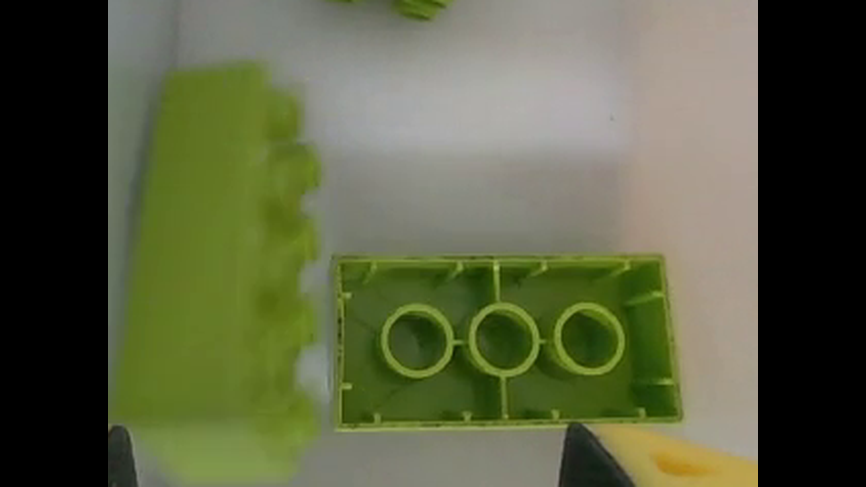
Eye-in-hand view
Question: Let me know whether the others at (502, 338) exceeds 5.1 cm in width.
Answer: no

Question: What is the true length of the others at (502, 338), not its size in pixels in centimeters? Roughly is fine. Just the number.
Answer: 6

